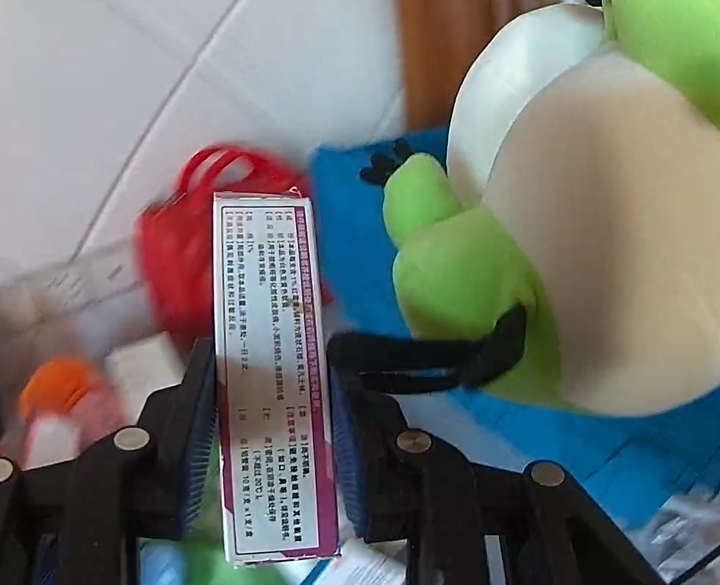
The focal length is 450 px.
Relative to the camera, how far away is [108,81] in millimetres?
491

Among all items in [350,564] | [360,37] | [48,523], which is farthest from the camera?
[360,37]

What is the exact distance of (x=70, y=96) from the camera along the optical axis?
0.461 m

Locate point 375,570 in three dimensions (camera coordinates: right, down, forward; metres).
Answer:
(0.024, 0.222, 0.314)

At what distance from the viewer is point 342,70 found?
0.777m

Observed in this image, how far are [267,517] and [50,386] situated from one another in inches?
20.16

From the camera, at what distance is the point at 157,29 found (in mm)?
510

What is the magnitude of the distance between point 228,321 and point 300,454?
41 mm

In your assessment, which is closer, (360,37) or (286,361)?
(286,361)

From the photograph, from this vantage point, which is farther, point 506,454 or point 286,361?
point 506,454

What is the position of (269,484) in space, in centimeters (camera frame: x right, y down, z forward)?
(-2.0, 4.8, 10.4)

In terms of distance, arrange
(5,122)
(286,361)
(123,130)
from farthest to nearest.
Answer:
1. (123,130)
2. (5,122)
3. (286,361)

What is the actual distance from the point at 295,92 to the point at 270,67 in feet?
0.228

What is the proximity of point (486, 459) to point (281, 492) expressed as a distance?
436 millimetres

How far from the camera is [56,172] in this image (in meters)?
0.485

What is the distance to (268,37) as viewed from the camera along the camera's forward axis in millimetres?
643

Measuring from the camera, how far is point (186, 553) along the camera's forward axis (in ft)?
1.106

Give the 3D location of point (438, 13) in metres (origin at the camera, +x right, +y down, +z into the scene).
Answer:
(0.186, -0.547, 0.782)

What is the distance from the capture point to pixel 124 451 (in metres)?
0.071

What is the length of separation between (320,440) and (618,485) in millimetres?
395

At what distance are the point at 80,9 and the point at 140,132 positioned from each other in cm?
20.1

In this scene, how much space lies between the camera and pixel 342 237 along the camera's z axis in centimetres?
56.2

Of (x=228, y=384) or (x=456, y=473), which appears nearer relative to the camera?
(x=456, y=473)
